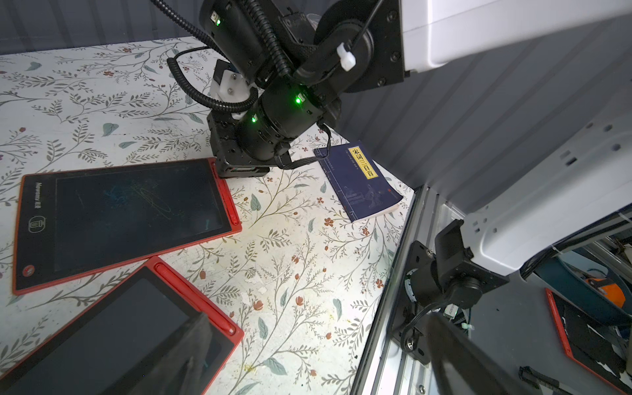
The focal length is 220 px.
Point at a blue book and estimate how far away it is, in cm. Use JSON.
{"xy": [367, 195], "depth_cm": 46.7}
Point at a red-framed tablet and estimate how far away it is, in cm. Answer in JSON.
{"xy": [99, 218], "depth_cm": 27.4}
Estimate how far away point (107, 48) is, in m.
0.445
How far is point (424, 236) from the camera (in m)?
0.490
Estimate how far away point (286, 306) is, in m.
0.300
